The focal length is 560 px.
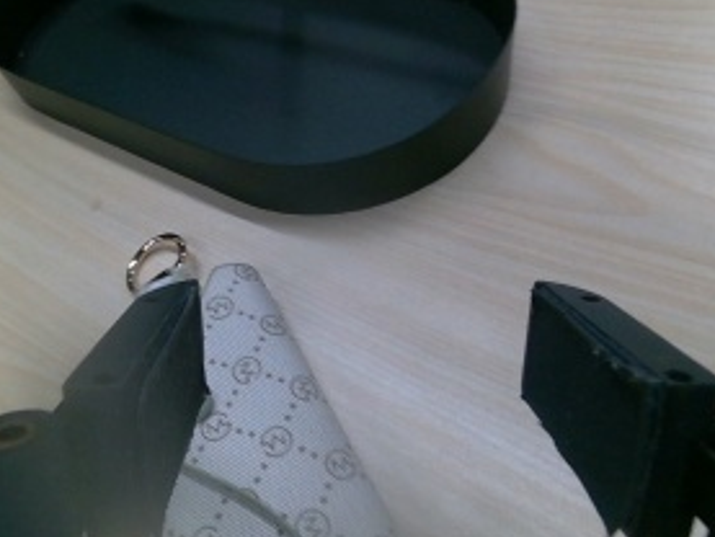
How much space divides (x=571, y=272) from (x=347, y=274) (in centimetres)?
7.7

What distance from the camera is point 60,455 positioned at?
59 mm

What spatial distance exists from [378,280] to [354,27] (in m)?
0.14

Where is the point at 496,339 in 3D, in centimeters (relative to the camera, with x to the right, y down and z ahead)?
(4.5, 2.3, 18.5)

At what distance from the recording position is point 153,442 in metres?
0.07

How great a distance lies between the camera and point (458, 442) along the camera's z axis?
0.17 m

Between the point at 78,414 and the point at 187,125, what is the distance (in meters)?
0.22

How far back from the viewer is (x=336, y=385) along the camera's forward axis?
0.18 meters

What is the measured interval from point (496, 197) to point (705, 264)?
2.78 inches

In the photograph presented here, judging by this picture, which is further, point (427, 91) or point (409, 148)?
point (427, 91)

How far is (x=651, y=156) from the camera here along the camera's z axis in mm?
215

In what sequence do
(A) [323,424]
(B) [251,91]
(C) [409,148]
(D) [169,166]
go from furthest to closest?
(B) [251,91], (D) [169,166], (C) [409,148], (A) [323,424]

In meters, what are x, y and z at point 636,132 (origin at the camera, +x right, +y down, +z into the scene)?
(0.105, -0.051, 0.222)

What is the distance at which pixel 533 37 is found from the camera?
10.20 inches

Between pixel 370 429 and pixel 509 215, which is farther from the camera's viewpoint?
pixel 509 215

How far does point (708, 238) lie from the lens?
0.19 meters

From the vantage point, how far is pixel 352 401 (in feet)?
0.59

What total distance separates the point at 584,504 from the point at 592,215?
0.10 m

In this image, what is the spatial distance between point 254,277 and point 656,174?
0.487 feet

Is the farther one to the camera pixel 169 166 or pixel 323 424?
pixel 169 166

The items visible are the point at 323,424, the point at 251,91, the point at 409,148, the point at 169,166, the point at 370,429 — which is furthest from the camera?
the point at 251,91

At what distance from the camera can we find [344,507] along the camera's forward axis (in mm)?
139

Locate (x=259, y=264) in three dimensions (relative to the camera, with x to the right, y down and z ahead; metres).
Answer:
(-0.038, -0.001, 0.214)
